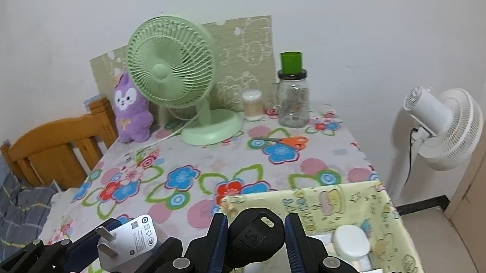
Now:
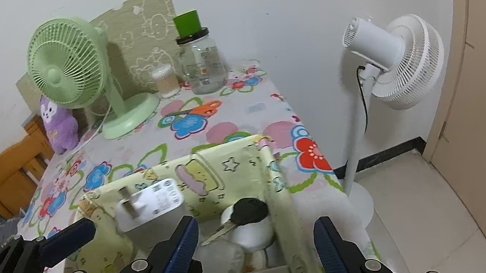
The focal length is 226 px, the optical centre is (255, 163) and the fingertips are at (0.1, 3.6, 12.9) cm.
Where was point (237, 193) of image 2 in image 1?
[348, 218]
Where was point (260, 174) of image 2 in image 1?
[368, 207]
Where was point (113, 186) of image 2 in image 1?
[263, 196]
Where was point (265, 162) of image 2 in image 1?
[385, 200]
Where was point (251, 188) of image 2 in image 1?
[357, 216]
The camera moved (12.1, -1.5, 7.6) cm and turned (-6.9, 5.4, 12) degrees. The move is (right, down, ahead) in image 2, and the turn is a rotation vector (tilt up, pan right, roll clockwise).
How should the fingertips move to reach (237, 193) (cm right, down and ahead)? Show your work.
In image 1: (348, 218)
Lens distortion: too large to triangulate
Depth ≈ 21.0 cm
Right of the camera = (x - centre x) * depth / focal length = (237 - 255) * 21.0 / 226 = -1.7 cm
Down from the camera = (y - centre y) * depth / focal length = (193 - 163) * 21.0 / 226 = 2.8 cm
From the fingertips = (right, down, depth) - fingertips = (-1.7, 2.8, 21.0) - (0.1, 3.6, 12.9) = (-1.8, -0.8, 8.1) cm
Between the fingers? no
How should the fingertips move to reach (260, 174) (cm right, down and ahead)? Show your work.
In image 1: (368, 207)
Lens distortion: too large to triangulate
Depth ≈ 20.0 cm
Right of the camera = (x - centre x) * depth / focal length = (260 - 255) * 20.0 / 226 = 0.4 cm
Down from the camera = (y - centre y) * depth / focal length = (174 - 163) * 20.0 / 226 = 1.0 cm
From the fingertips = (right, down, depth) - fingertips = (0.4, 1.0, 20.0) - (0.1, 3.6, 12.9) = (0.3, -2.6, 7.1) cm
Between the fingers? no
